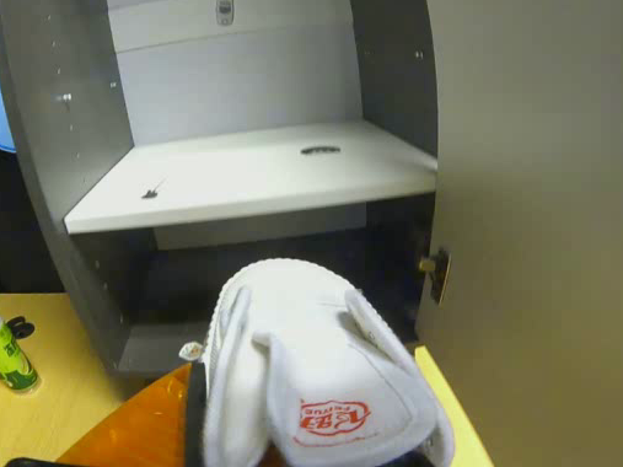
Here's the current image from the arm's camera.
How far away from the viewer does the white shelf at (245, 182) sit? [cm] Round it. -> About 35 centimeters from the camera.
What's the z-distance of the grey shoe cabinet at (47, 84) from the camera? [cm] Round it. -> Depth: 27 centimeters.
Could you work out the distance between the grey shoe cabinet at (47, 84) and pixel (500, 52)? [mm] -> 357 millimeters or so.
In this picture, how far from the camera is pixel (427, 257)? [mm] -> Close to 382 millimeters.
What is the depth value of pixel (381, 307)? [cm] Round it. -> 45 centimeters or so.
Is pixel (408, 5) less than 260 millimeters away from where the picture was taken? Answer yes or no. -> No
